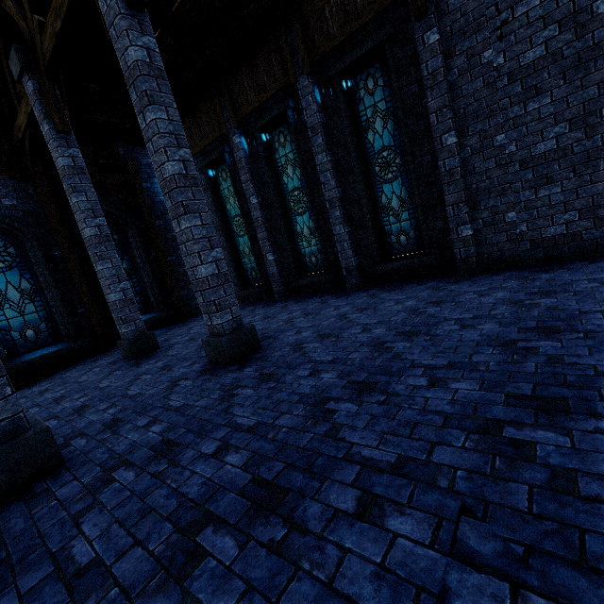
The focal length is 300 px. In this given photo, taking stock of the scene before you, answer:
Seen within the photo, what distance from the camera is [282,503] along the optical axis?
6.54 ft

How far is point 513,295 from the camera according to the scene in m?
4.70

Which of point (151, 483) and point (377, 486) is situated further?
point (151, 483)

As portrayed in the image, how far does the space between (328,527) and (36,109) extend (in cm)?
976

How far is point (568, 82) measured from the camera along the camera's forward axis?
5.12 metres

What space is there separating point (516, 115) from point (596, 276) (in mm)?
3298

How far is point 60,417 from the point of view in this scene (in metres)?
4.85

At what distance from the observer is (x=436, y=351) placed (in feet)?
11.6

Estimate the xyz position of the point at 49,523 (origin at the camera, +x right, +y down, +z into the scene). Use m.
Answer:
(-2.03, 1.78, 2.42)

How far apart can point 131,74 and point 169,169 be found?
1.46 m

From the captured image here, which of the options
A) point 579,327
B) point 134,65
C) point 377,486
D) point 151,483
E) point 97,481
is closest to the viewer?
point 377,486

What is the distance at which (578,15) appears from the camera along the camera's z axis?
484cm

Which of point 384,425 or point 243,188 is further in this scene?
point 243,188

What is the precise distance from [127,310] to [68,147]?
3.97 m

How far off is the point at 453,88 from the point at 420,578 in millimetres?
7710

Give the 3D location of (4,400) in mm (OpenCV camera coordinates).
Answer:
(-2973, 985, 3016)

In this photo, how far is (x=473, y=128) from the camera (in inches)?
239

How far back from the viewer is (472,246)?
6652mm

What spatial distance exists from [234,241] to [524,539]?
11732mm

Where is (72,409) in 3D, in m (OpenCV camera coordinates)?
(-3.89, 1.82, 5.12)

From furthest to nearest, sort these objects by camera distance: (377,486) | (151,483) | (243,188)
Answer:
(243,188)
(151,483)
(377,486)

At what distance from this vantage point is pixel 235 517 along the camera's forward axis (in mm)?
1983

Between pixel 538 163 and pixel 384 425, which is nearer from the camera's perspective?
pixel 384 425
